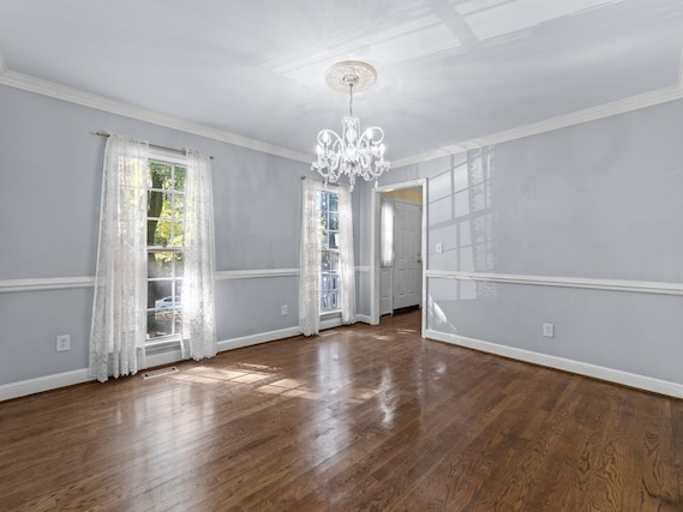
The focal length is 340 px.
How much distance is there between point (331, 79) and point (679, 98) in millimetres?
2900

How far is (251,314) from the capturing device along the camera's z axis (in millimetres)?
4251

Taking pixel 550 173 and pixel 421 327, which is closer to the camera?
pixel 550 173

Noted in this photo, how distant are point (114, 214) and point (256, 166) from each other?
173 centimetres

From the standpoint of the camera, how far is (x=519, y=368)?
3.52 metres

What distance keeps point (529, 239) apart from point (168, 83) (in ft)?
12.6

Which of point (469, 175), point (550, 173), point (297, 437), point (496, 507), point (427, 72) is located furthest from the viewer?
point (469, 175)

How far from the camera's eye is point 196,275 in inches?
143

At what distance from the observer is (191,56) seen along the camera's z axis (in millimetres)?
2428

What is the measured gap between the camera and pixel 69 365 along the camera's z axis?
2.94 meters

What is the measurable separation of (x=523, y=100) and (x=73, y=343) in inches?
180

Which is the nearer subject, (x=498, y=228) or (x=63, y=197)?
(x=63, y=197)

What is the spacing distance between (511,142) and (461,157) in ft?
2.07

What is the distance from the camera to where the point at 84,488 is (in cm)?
167

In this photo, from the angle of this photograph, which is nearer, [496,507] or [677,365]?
[496,507]

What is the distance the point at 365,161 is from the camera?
118 inches

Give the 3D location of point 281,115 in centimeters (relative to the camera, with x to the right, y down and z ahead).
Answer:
(-61, -143, 344)

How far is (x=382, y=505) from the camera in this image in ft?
5.22

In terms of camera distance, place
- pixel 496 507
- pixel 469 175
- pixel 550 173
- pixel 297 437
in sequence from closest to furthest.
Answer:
1. pixel 496 507
2. pixel 297 437
3. pixel 550 173
4. pixel 469 175

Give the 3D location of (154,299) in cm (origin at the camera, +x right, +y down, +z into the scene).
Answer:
(-199, 46, 357)

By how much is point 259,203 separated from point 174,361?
2.08 m

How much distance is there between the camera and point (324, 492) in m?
1.67

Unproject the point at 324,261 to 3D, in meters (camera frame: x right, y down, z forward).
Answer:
(-0.27, 0.10, 5.32)
